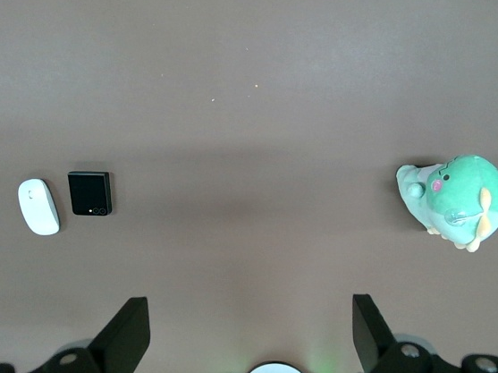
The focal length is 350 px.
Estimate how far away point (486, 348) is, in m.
0.687
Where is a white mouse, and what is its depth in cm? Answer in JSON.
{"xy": [36, 201], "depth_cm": 64.8}
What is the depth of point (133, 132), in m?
0.631
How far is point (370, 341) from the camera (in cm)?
12.0
